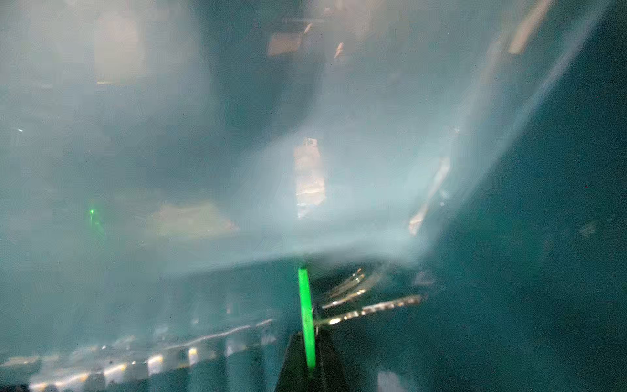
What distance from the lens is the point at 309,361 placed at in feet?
0.254

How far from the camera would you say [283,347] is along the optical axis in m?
0.095

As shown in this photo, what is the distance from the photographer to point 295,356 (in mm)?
79

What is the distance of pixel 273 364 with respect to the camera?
0.308ft
